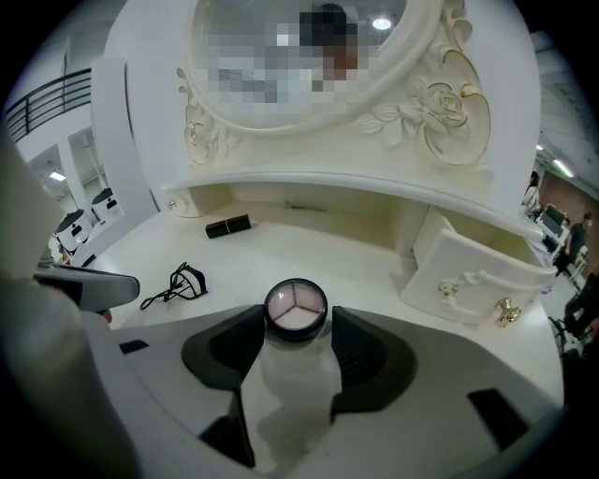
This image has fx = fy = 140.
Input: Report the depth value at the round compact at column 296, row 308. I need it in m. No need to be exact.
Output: Its depth is about 0.10 metres.
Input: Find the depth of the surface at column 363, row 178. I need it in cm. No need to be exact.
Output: That's 11 centimetres.
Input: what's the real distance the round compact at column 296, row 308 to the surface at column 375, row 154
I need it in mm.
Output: Just about 229 millimetres.
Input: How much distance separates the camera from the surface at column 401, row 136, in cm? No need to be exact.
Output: Close to 15 centimetres.
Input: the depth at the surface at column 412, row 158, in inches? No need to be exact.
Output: That's 6 inches.
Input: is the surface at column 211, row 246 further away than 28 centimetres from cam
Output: No.
